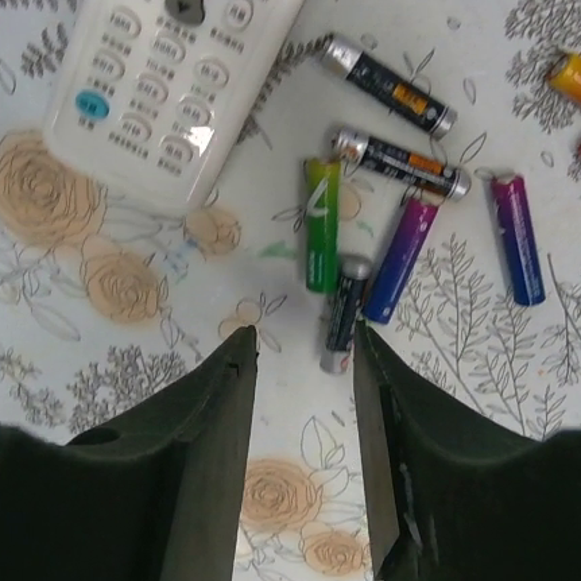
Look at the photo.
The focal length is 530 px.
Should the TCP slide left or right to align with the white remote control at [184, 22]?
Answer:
left
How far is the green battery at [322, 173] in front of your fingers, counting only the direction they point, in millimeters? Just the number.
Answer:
43
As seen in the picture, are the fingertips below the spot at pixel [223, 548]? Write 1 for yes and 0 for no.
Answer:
0
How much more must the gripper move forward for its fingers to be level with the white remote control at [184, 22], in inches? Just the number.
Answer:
2.0
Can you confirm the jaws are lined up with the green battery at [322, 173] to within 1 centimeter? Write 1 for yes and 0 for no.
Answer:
0
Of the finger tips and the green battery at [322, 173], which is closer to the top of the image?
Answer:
the green battery at [322, 173]
